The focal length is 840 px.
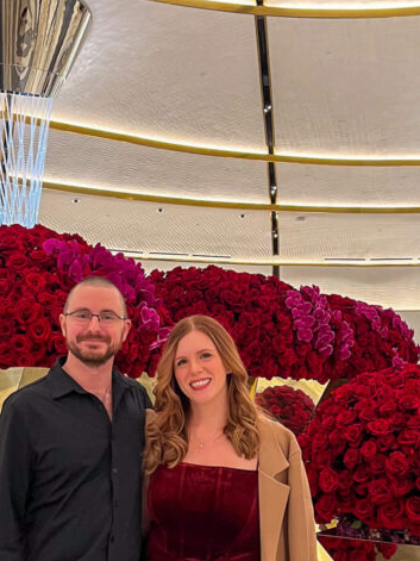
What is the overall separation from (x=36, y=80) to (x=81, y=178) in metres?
5.25

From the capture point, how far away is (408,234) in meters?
13.3

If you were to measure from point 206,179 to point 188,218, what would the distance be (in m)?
1.12

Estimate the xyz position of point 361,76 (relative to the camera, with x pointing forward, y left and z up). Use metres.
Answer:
(9.36, -1.58, 2.11)

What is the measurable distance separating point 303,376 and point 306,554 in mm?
1874

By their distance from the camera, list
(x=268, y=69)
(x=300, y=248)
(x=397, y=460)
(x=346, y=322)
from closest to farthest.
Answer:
(x=397, y=460) < (x=346, y=322) < (x=268, y=69) < (x=300, y=248)

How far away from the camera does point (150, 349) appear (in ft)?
9.01

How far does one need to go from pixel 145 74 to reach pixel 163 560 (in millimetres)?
7856

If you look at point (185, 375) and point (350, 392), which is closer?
point (185, 375)

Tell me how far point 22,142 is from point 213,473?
4704 millimetres

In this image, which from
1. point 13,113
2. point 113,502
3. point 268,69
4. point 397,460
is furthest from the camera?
point 268,69

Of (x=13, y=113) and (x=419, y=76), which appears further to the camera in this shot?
(x=419, y=76)

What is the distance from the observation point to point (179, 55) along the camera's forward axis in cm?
880

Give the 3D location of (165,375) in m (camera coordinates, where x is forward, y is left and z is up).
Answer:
(1.95, 0.10, -0.22)

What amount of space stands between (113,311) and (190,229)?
10901 mm

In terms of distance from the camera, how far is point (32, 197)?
19.6ft

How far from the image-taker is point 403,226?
13165 millimetres

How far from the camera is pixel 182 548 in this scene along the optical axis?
1.82 m

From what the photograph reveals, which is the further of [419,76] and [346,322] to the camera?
[419,76]

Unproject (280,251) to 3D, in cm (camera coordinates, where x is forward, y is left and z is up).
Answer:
(1331, -108, 42)

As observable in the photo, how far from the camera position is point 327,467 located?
8.60 feet

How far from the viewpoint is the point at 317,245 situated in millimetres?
13292

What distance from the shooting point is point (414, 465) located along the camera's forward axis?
2.47 m
